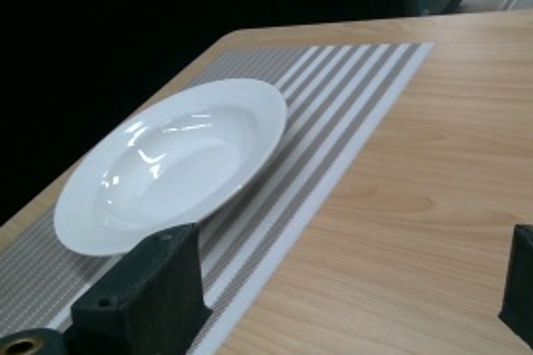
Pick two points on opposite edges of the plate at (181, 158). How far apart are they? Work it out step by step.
Actual size: about 20.4 cm
Edges: (54, 224), (285, 108)
Size in pixels = sqrt((285 - 54)^2 + (224 - 108)^2) = 258 px
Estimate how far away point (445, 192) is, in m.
0.264
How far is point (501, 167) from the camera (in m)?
0.262
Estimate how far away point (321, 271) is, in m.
0.255
